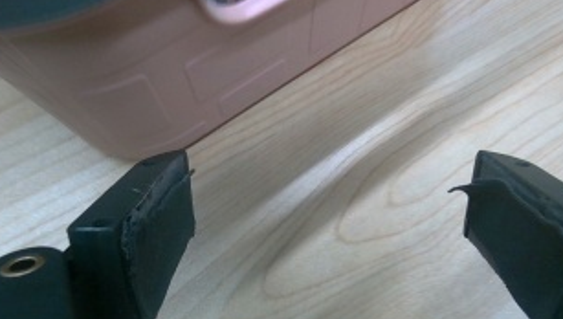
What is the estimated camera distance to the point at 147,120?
0.390 feet

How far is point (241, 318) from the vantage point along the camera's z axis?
121 mm

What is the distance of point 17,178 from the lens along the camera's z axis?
14.4 centimetres

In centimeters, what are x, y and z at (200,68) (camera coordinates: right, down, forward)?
(-2.2, -2.5, 11.3)

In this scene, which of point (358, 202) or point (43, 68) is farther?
point (358, 202)

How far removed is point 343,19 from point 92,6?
90 mm

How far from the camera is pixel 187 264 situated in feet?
0.42

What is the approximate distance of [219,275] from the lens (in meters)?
0.13

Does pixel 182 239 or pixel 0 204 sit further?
pixel 0 204

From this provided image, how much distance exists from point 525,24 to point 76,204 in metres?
0.19

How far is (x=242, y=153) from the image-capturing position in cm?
14.4

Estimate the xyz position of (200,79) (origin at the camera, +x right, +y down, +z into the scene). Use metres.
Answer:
(-0.023, -0.023, 0.117)

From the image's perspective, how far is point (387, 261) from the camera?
12.6cm

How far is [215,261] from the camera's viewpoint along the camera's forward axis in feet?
0.42

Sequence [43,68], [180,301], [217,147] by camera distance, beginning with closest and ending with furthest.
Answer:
1. [43,68]
2. [180,301]
3. [217,147]

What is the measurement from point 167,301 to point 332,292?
5.2 cm

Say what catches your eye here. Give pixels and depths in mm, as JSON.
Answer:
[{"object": "basket wall", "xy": [187, 63], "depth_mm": 108}]

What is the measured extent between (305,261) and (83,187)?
0.08 m
